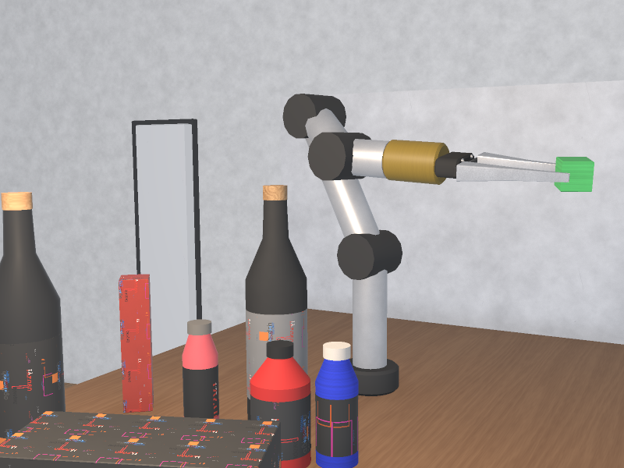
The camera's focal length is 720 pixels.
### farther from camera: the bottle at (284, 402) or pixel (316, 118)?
pixel (316, 118)

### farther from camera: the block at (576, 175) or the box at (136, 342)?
the box

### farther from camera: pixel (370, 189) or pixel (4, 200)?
pixel (370, 189)

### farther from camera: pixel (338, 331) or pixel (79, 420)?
pixel (338, 331)

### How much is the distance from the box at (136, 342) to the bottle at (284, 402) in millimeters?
approximately 275 mm

